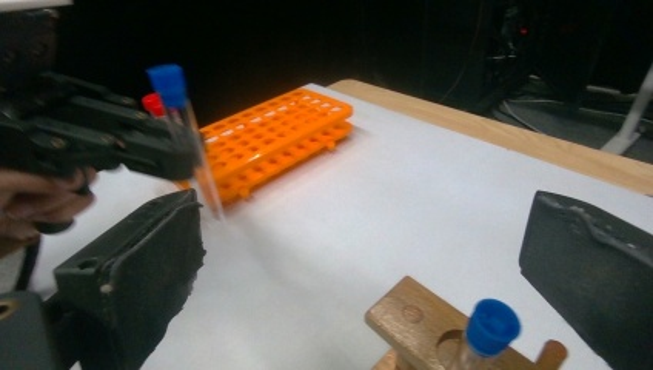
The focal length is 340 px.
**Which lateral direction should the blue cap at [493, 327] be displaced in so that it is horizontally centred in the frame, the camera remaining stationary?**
Left.

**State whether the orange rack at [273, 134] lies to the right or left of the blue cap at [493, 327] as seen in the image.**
Left.

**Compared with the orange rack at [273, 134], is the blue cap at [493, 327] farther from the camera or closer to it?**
Closer.

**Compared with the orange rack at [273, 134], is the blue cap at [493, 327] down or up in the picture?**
Down.

